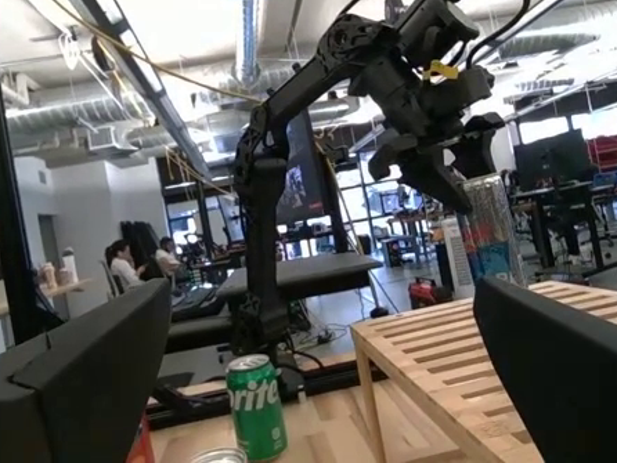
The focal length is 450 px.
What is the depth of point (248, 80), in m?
4.209
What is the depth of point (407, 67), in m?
0.509
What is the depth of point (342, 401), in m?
0.708
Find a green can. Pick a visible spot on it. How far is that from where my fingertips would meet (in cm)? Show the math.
Where the fingertips would meet: at (329, 295), depth ≈ 10.9 cm
Green can: at (256, 408), depth ≈ 55.9 cm
Ahead = object depth − fingertip depth = 55.9 − 10.9 = 45.0 cm
Right of the fingertips ≈ -4.7 cm
Down from the fingertips ≈ 21.8 cm
Total distance = √(ahead² + right² + down²) = √(45.0² + (-4.7)² + 21.8²) = 50.2 cm
